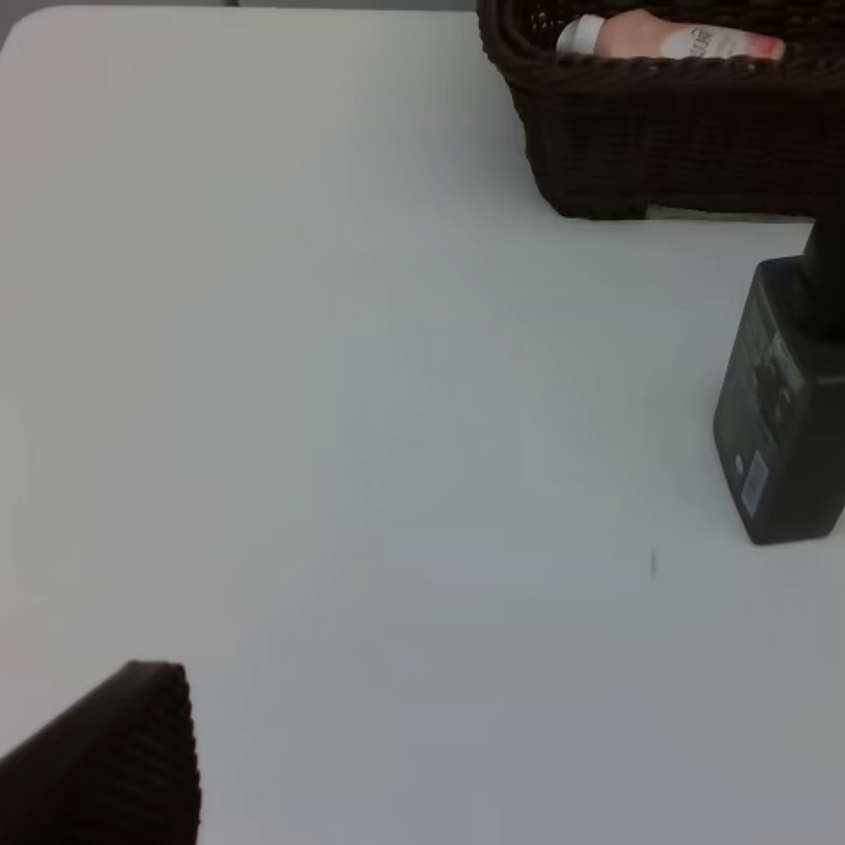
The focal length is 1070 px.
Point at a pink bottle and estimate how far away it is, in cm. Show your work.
Position in the image: (632, 34)
Endpoints: (562, 31), (773, 37)
Span in the image = sqrt((773 - 562)^2 + (37 - 31)^2) = 211 px
Real span: about 11.2 cm
Distance = focal length * real span / span in the image = 1070 * 11.2 / 211 = 56.8 cm
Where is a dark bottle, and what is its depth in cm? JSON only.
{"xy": [815, 377], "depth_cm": 35.5}
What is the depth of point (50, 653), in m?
0.399
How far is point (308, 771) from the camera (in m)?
0.372
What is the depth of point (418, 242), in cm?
55.0
